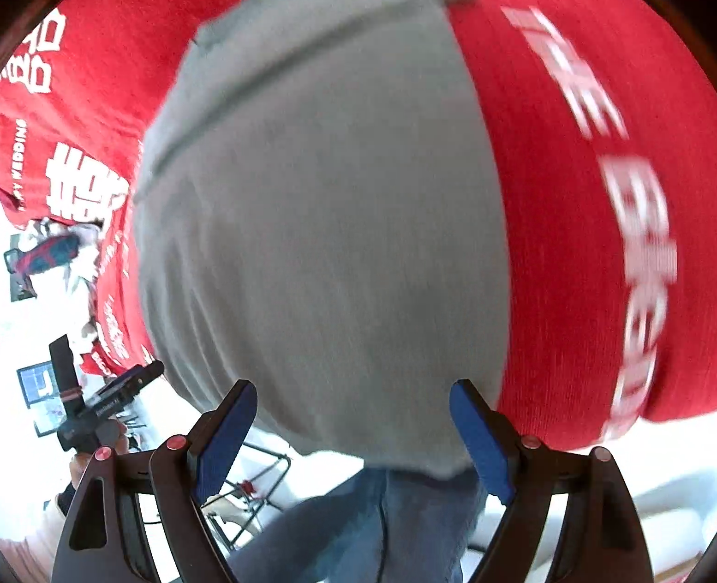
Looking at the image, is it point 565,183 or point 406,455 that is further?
point 406,455

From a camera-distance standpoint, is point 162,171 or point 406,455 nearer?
point 406,455

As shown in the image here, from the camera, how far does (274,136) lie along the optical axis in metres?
0.172

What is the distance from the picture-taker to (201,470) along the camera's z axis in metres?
0.059

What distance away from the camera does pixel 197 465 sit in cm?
5.9

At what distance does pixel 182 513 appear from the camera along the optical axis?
0.130 ft

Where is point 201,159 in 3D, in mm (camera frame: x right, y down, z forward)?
(-145, -125, 216)

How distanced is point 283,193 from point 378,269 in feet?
0.261

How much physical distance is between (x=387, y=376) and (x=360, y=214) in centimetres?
8.5

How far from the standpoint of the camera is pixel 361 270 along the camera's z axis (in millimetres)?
144

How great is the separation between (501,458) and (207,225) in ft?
0.779

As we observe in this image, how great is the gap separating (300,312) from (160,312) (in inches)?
8.05

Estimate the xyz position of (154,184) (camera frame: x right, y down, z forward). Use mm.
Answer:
(-258, -140, 274)

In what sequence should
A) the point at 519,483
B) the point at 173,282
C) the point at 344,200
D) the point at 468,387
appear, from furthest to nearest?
the point at 173,282 → the point at 344,200 → the point at 468,387 → the point at 519,483

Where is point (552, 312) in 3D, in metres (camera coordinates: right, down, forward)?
(0.093, 0.009, 0.113)

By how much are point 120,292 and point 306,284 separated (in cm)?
48.3

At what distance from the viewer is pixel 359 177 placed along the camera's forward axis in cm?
14.1

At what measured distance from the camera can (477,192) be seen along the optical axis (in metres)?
0.114

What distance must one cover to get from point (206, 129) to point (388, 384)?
0.921ft

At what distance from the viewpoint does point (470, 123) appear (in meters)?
0.112

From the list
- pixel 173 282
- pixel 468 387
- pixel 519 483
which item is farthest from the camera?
pixel 173 282

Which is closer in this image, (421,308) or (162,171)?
(421,308)

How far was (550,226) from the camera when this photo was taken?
10.9 cm
